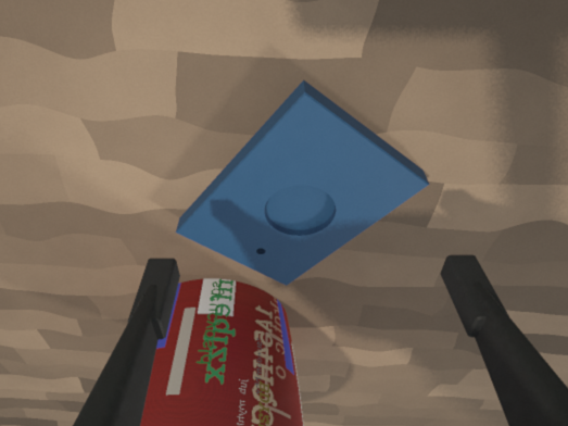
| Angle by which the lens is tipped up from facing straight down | 46° |
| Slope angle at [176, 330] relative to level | 83° |
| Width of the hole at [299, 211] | 2.9cm |
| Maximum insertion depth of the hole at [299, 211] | 0.3cm |
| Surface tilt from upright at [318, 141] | 90° |
